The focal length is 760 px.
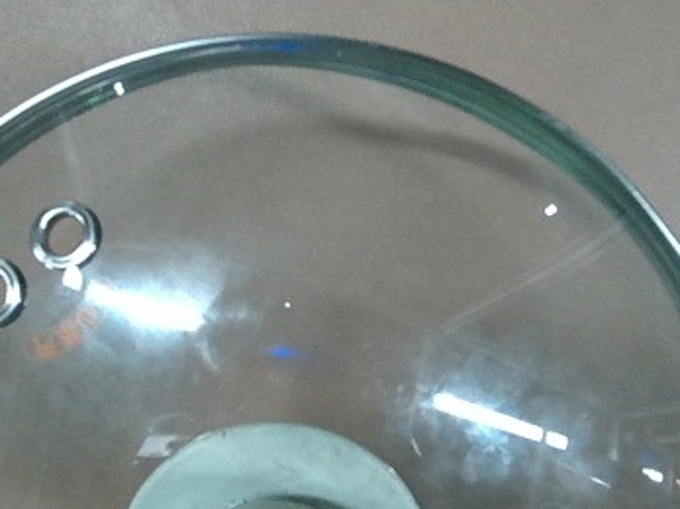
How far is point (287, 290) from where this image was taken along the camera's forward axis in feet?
0.761

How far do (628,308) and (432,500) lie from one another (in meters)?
0.082

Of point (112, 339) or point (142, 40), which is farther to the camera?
point (142, 40)

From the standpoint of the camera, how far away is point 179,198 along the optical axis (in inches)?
8.89

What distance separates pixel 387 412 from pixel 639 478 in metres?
0.077

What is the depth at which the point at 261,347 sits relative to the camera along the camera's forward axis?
0.231 metres

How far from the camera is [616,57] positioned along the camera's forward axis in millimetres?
246

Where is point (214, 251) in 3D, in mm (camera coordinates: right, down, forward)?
(-38, 0, 230)

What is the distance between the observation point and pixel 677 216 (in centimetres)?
25.1

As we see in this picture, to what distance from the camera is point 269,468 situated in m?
0.158

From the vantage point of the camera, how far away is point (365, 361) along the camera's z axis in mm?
231

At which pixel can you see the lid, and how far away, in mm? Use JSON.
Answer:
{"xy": [469, 300], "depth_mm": 232}

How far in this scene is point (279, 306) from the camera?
0.232 meters

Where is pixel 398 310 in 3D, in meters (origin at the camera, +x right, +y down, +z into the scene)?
(0.018, 0.017, 0.232)

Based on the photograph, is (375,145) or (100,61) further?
(100,61)

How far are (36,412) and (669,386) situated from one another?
0.188m
